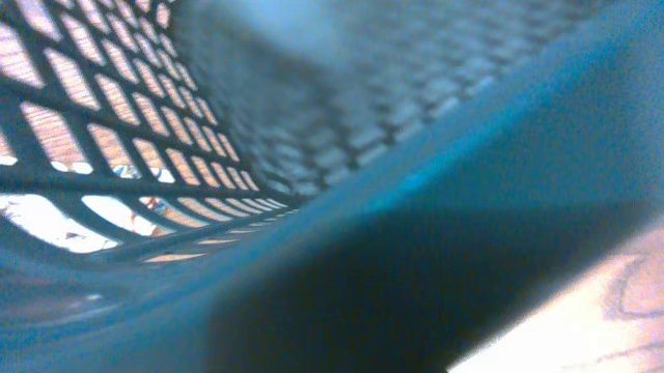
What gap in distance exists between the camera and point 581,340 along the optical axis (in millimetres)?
282

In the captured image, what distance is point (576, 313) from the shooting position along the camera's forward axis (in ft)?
0.935

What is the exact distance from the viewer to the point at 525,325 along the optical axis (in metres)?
0.285

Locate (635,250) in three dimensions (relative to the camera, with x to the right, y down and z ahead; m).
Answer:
(0.261, 0.055, 0.289)

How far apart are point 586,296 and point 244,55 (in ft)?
1.204

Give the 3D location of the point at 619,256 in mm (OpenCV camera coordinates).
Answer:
(247, 60, 289)

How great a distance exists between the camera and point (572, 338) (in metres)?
0.283

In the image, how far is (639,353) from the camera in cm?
27.9

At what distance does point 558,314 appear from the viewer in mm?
285

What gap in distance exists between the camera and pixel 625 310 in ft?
0.931

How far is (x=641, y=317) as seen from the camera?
0.283 m

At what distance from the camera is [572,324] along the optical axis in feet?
0.932

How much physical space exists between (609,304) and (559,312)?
4.3 cm

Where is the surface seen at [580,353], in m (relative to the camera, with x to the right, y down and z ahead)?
(0.207, 0.141, 0.281)
